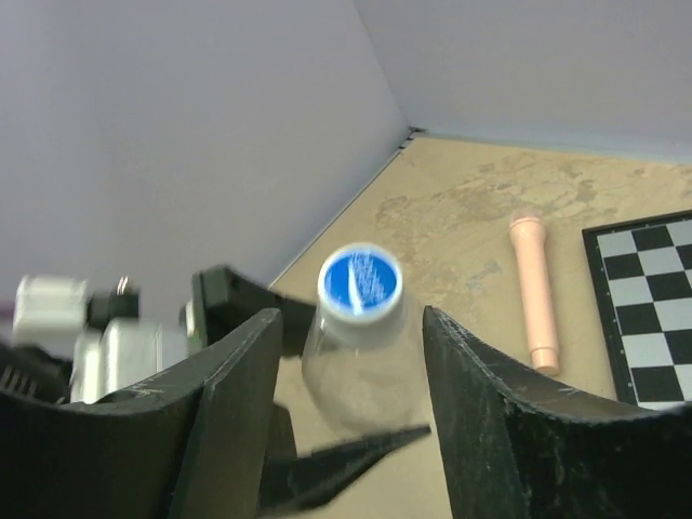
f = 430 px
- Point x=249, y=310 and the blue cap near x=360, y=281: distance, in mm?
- 84 mm
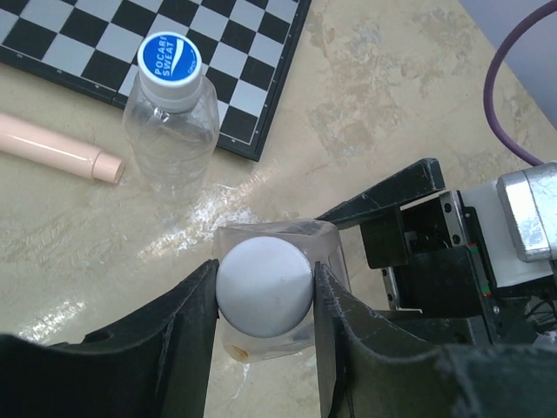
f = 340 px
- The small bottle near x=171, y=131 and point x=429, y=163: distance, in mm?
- 151 mm
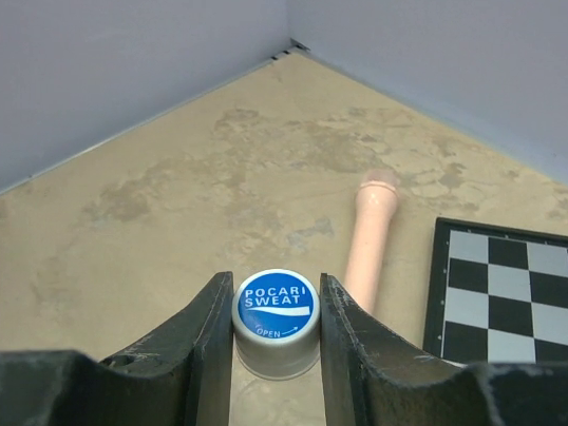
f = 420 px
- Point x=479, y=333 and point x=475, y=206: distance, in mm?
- 175 mm
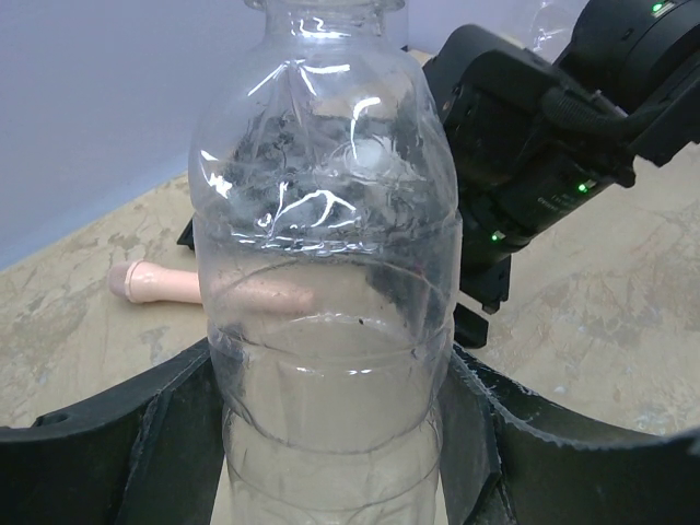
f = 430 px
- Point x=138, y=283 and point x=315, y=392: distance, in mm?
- 433 mm
